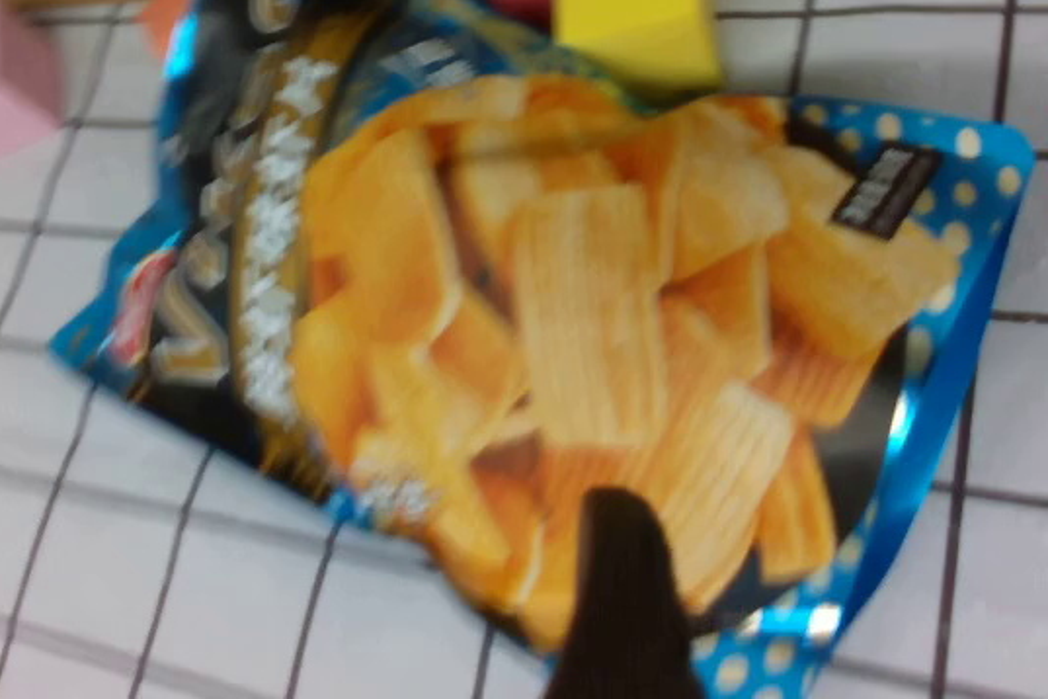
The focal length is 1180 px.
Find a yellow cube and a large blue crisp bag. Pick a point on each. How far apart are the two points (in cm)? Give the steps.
Yellow cube: at (633, 10), depth ≈ 28.9 cm
Large blue crisp bag: at (455, 287), depth ≈ 26.0 cm
Gap across the image ≈ 8.0 cm
Depth gap = 28.9 - 26.0 = 2.9 cm
Total distance = sqrt(gap across the image^2 + depth gap^2) = sqrt(8.0^2 + 2.9^2) = 8.5 cm
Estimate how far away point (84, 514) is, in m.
0.337
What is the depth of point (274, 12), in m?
0.324
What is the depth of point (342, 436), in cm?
28.1
